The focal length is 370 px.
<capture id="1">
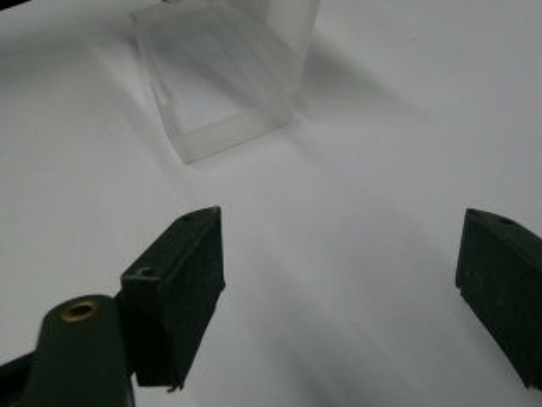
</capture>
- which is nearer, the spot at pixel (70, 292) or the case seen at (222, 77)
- The spot at pixel (70, 292).
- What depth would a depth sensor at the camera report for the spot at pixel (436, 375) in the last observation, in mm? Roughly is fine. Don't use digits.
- One hundred nineteen millimetres.
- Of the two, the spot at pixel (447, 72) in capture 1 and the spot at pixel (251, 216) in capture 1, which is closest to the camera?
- The spot at pixel (251, 216) in capture 1.
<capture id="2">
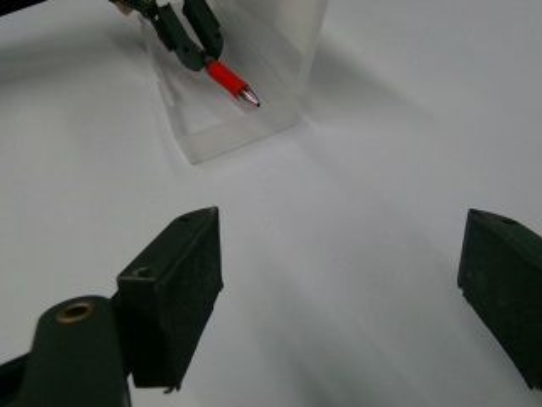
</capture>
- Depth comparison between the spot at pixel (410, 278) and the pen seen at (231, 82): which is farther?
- The pen seen at (231, 82).
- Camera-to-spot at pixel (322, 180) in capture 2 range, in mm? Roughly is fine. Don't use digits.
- One hundred eighty-eight millimetres.
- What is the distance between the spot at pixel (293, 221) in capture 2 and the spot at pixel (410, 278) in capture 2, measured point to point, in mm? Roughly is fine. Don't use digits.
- Fifty-nine millimetres.
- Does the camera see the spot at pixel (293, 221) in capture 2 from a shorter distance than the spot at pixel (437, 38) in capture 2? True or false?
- True.
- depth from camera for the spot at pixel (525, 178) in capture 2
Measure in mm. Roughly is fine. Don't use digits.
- One hundred sixty-two millimetres.
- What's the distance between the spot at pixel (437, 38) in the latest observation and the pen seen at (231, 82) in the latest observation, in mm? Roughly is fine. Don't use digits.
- One hundred fifty-two millimetres.
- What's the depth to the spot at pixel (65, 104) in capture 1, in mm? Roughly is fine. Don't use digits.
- Two hundred ninety-one millimetres.
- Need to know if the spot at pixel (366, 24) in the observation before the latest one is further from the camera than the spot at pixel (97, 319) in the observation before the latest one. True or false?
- True.
